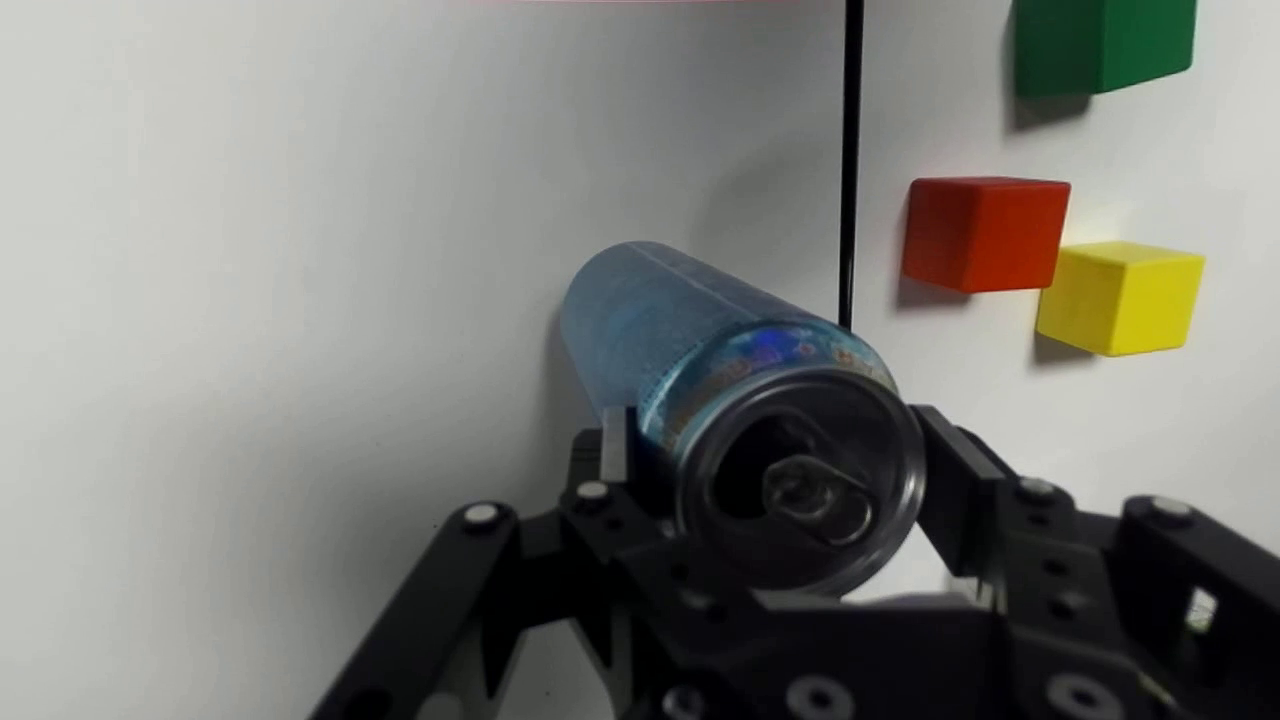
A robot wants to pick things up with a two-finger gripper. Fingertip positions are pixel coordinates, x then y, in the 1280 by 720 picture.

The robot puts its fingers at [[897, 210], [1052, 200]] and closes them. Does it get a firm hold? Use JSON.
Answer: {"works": true}

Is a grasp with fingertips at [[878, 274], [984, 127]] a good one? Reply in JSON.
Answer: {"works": false, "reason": "slips"}

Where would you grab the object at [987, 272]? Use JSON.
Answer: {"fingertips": [[981, 315], [995, 137]]}

